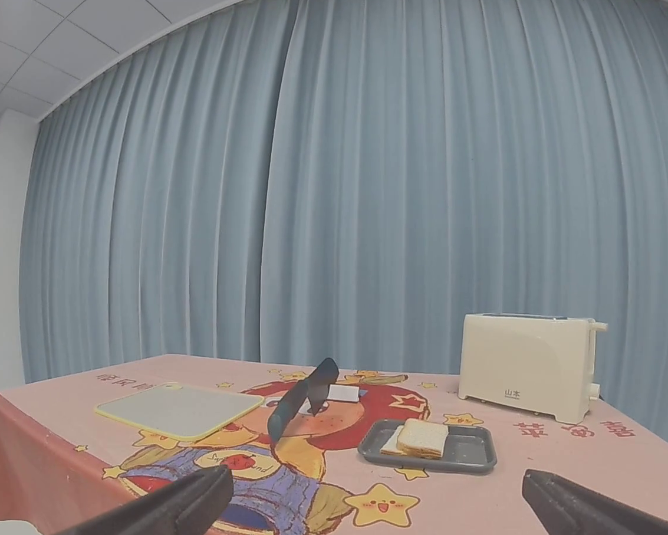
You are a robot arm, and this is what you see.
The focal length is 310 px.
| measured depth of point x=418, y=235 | 121.8 cm |
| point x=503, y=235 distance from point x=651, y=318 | 76.5 cm |
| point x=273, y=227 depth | 141.7 cm |
